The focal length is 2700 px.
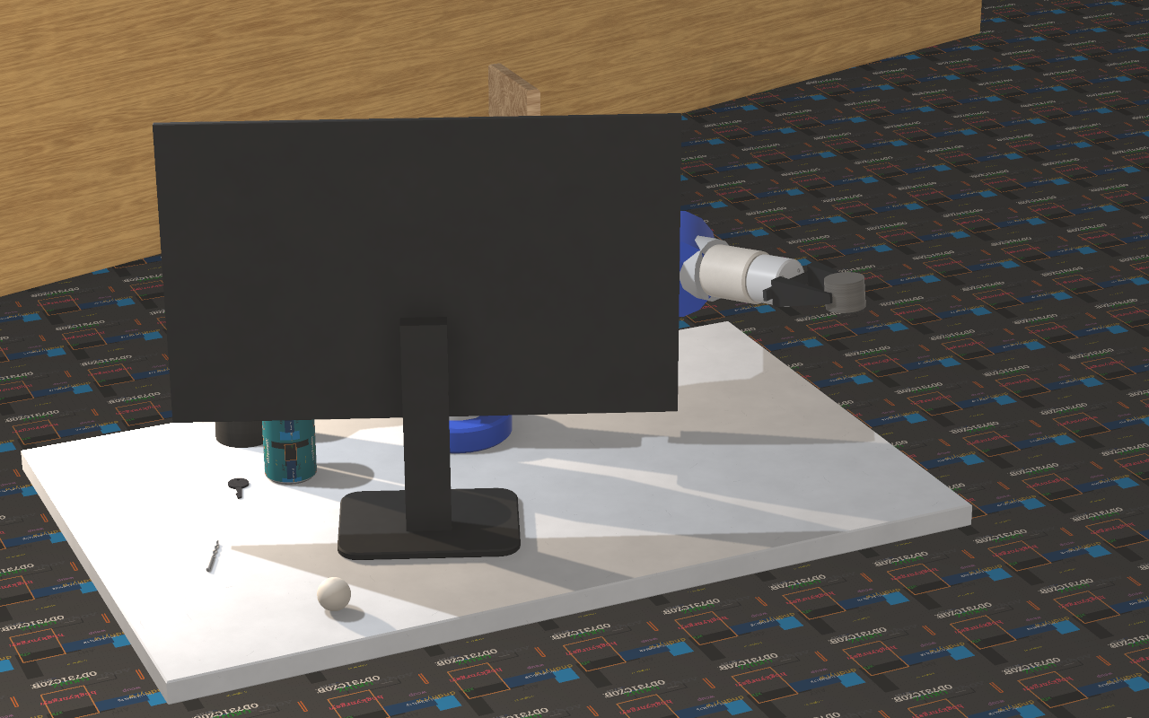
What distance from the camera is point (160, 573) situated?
10.468 feet

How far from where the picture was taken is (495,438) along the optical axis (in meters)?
3.50

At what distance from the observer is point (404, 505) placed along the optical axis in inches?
131.08

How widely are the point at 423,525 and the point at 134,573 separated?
35.0cm

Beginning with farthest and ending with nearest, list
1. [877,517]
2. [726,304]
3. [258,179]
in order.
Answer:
1. [726,304]
2. [877,517]
3. [258,179]

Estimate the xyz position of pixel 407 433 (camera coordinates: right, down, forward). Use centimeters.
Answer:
(-19.8, 8.8, 321.3)

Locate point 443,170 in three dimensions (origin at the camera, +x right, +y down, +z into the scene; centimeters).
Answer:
(-15.1, -21.7, 311.2)

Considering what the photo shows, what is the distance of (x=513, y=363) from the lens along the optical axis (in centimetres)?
321.3

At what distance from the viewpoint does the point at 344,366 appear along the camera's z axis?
320.4 centimetres

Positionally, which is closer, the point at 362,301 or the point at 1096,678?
the point at 362,301

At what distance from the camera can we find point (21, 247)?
6.48m

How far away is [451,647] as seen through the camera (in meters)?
4.92

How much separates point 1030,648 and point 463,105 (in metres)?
2.85

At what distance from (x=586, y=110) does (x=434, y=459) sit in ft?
14.34

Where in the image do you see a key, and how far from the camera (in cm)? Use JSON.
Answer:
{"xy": [238, 485], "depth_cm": 339.7}

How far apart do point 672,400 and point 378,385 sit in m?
0.35

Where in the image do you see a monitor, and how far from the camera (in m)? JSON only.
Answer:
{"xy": [421, 288], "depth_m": 3.169}

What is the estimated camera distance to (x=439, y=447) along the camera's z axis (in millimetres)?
3223

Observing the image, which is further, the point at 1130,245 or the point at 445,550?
the point at 1130,245
